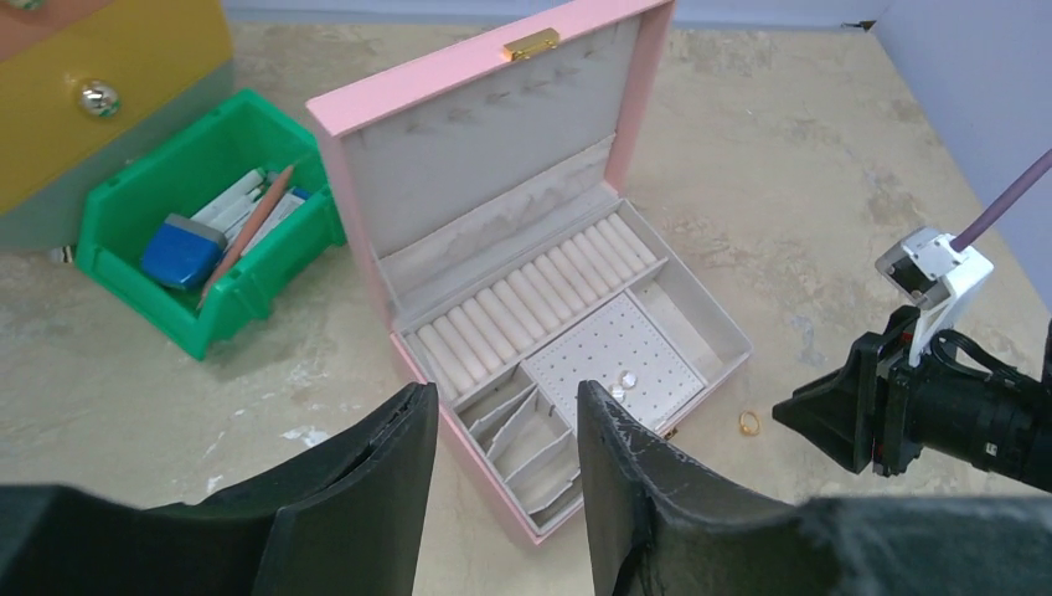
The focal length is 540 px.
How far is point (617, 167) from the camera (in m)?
0.44
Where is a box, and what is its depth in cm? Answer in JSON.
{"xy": [246, 137], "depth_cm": 44.1}
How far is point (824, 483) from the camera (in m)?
0.48
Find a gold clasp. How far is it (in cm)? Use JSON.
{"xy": [524, 49], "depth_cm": 26.6}
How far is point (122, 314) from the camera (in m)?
0.41
